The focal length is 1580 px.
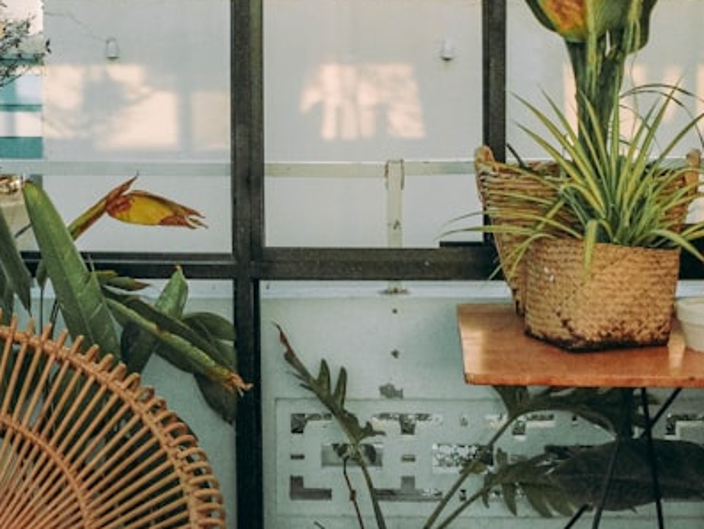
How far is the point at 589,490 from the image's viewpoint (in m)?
3.12

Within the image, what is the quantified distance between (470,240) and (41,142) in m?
0.98

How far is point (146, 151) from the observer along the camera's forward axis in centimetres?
357

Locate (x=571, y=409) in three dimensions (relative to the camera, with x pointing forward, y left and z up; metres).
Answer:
(3.23, -0.45, -0.29)

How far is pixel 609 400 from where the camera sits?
323 cm

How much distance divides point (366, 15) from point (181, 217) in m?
0.66

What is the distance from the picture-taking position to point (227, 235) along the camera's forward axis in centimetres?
361

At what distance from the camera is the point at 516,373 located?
9.11 feet

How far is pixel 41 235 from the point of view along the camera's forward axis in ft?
10.1

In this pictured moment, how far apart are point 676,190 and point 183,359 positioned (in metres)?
1.00

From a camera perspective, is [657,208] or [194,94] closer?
[657,208]

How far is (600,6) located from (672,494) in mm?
981

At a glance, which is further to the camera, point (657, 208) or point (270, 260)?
point (270, 260)

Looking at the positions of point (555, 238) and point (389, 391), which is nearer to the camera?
point (555, 238)

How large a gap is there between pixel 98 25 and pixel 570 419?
4.56ft

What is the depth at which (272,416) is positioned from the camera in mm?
3651

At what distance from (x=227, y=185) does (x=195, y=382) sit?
48 centimetres

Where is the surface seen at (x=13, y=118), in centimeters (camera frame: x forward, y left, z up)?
(351, 75, 32)

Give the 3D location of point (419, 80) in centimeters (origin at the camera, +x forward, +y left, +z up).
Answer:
(353, -15, 41)

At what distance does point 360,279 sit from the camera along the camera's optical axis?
11.8 ft

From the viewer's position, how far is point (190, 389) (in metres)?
3.65
